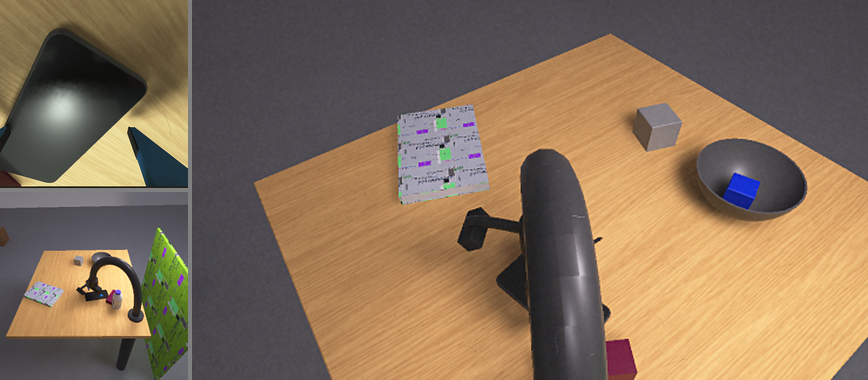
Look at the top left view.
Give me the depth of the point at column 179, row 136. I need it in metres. 0.144 metres
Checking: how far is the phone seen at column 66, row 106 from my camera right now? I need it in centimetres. 10.5 centimetres
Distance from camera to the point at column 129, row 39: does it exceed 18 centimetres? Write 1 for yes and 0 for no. 0
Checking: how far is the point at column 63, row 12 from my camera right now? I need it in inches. 3.1 inches
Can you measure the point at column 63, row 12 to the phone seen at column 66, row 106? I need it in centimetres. 5.9 centimetres
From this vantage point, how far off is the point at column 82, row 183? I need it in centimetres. 18.5 centimetres
